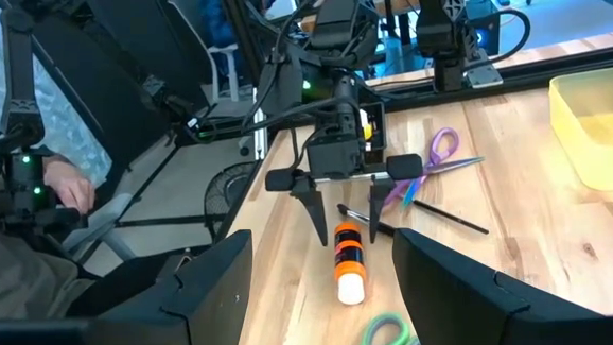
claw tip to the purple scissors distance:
40.0 centimeters
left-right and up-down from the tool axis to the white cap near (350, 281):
right by 4.3 centimeters; down by 16.5 centimeters
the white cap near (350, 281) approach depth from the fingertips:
21.2 centimeters
